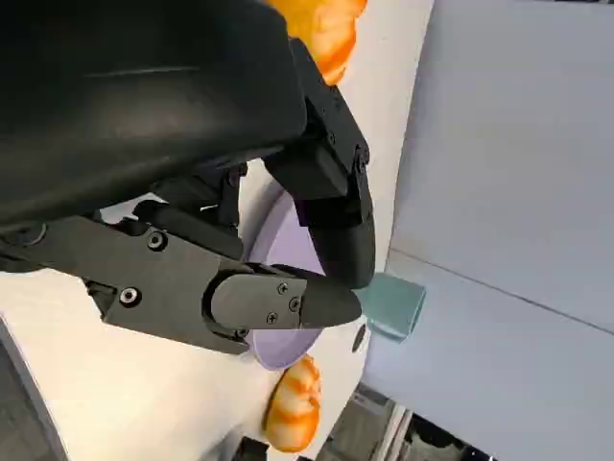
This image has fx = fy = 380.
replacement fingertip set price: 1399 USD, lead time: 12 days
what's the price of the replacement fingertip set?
The replacement fingertip set costs 1399 USD.
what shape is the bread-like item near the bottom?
elongated, rounded and ridged
the surface at (325, 18) vs the mug @ (393, 307), which is further away
the mug @ (393, 307)
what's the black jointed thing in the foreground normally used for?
It's a robot gripper, used for grasping and moving objects.
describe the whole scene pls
A black gripper reaches over a white table, covering much of the left side of the view. Behind and around it are a purple dish, a pale green cup-like item and two orange and cream bread-like pieces. A plain light grey surface fills the right side, with some clutter at the bottom edge.
Taking depth into account, what's the distance between the surface at (359, 356) and the mug @ (393, 307), in cm?
approx. 24.2 cm
